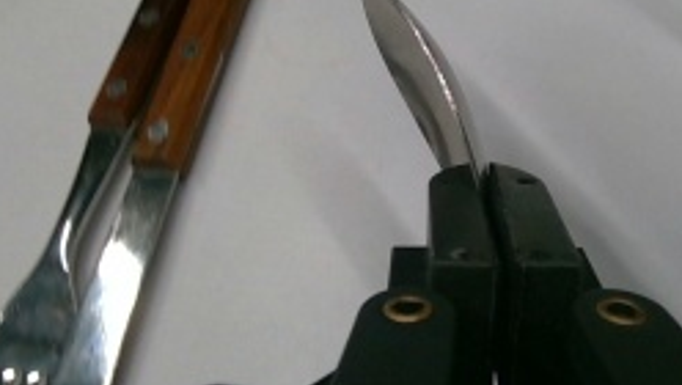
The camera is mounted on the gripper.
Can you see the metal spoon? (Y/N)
Y
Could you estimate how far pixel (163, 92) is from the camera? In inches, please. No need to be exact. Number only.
7
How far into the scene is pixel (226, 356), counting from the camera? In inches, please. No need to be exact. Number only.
5
